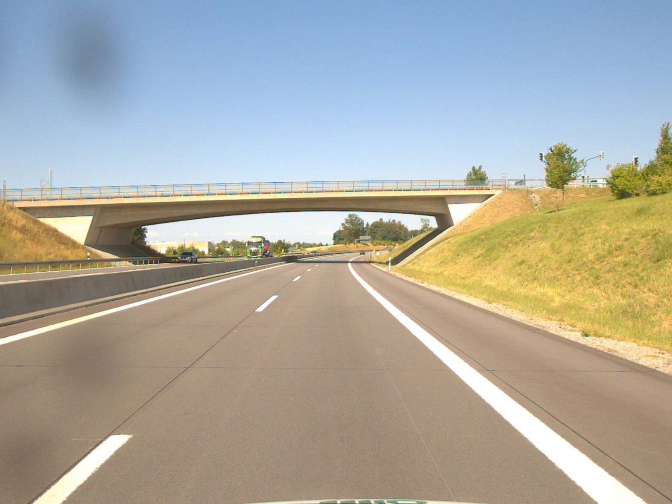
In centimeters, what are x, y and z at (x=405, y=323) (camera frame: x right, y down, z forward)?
(149, 145, 1445)

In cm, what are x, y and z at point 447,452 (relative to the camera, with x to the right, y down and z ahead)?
(85, 146, 519)

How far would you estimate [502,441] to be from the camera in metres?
5.50

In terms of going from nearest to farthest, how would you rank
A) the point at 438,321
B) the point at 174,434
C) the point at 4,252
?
the point at 174,434
the point at 438,321
the point at 4,252

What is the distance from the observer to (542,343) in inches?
457

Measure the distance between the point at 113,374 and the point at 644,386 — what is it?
20.7 ft

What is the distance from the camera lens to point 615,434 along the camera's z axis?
582 centimetres

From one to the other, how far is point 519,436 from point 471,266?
40956 millimetres

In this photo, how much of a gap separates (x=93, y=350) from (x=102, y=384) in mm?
2705

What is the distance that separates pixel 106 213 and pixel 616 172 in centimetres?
5397

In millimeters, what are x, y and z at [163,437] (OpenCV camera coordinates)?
(-1414, 1452, 5567)

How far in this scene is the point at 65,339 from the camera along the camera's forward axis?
11403 millimetres

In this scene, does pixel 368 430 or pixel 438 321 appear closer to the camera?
pixel 368 430

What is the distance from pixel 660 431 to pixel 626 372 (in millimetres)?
3056

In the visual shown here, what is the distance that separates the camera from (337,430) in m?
5.83

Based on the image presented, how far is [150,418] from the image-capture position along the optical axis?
6.11 metres

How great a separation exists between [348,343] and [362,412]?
4.81 metres

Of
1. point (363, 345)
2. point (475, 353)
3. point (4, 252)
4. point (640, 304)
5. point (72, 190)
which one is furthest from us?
point (72, 190)

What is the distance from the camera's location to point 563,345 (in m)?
11.4

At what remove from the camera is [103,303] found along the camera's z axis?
1889 cm

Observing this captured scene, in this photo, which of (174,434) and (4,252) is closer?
(174,434)

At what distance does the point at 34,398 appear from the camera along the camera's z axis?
6974 millimetres

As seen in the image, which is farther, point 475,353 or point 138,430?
point 475,353
